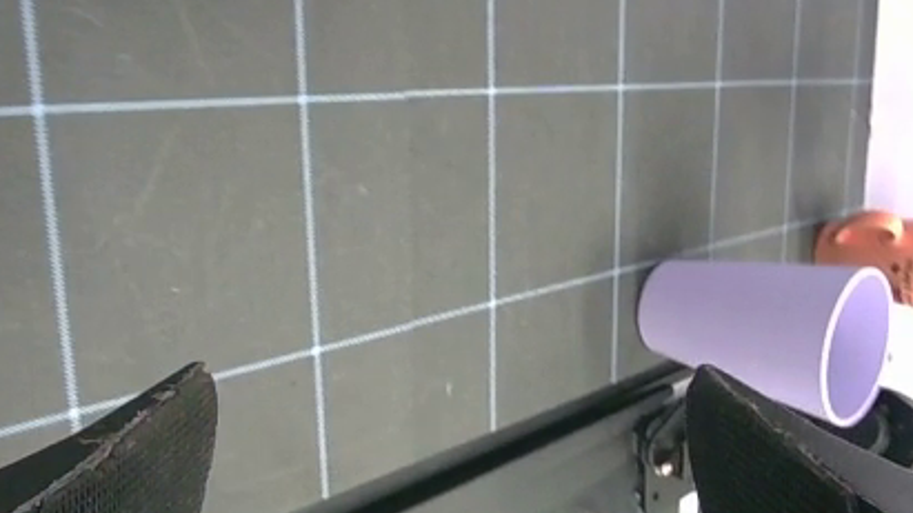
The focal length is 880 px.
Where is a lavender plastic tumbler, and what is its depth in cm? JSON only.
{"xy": [800, 332], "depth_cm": 45.5}
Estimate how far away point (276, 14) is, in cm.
34.5
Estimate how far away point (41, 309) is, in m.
0.300
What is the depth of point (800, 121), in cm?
65.4
